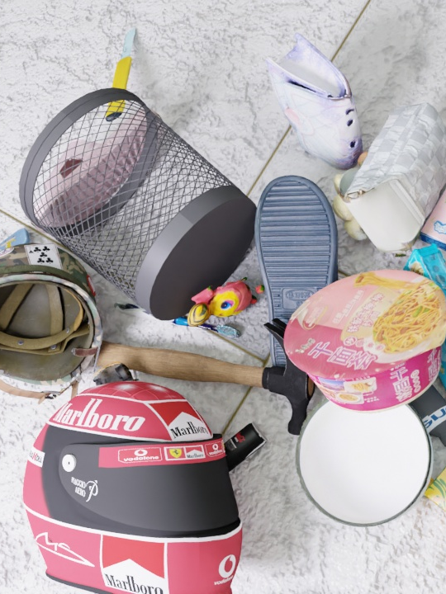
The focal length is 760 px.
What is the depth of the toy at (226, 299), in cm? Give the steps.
Edges: (187, 319), (256, 298)
Real size across the line of sight ≈ 9.3 cm
Apparent size = sqrt((256 - 187)^2 + (319 - 298)^2) = 72 px
Depth = focal length * real size / apparent size = 760 * 9.3 / 72 = 98.2 cm
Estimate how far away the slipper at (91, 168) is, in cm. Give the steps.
Edges: (139, 109), (47, 227)
Real size across the line of sight ≈ 21.5 cm
Apparent size = sqrt((139 - 47)^2 + (227 - 109)^2) = 150 px
Depth = focal length * real size / apparent size = 760 * 21.5 / 150 = 108.9 cm
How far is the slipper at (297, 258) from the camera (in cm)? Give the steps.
Edges: (285, 175), (285, 322)
Real size across the line of sight ≈ 18.4 cm
Apparent size = 322 - 175 = 147 px
Depth = focal length * real size / apparent size = 760 * 18.4 / 147 = 95.1 cm
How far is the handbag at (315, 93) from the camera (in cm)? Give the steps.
Edges: (290, 49), (353, 166)
Real size across the line of sight ≈ 16.9 cm
Apparent size = sqrt((353 - 290)^2 + (166 - 49)^2) = 133 px
Depth = focal length * real size / apparent size = 760 * 16.9 / 133 = 96.6 cm
